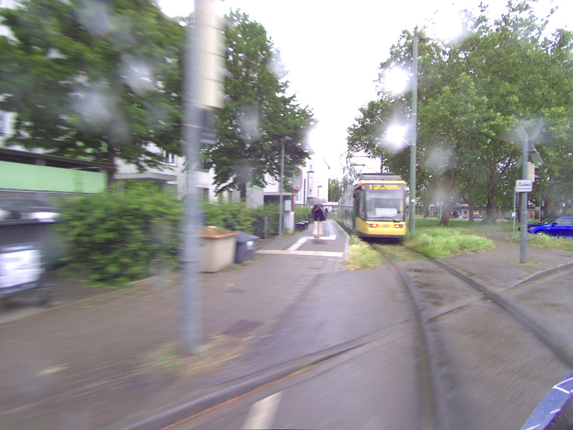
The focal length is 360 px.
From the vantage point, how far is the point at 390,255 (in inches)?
454

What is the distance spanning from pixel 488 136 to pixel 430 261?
528 inches

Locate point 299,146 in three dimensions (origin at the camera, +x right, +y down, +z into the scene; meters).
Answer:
(0.65, -3.38, 18.07)

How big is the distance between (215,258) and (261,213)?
27.4 ft

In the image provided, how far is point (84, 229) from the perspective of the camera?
6.47 metres

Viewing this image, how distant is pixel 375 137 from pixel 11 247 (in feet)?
77.4

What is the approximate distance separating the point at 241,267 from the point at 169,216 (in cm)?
206

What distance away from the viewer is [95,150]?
34.0ft

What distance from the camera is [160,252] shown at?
23.4ft

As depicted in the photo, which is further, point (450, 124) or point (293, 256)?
point (450, 124)

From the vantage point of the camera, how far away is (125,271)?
6473mm

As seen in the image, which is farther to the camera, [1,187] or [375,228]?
[375,228]

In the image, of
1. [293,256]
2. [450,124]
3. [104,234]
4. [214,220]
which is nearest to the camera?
[104,234]

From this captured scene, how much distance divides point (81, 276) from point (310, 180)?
234 feet

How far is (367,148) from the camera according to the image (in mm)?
27344

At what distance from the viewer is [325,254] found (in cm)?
1097

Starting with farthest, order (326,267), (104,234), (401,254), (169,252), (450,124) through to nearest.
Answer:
(450,124), (401,254), (326,267), (169,252), (104,234)

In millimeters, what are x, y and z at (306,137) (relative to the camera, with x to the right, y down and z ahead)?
(990, -3744, 17806)

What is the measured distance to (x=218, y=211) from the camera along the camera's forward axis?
9685mm

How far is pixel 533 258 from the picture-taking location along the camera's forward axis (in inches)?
445

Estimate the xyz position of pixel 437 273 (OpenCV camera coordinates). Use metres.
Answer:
(3.71, 1.37, 8.83)

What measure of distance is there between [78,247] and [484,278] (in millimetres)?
8448

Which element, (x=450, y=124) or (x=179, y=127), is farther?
(x=450, y=124)
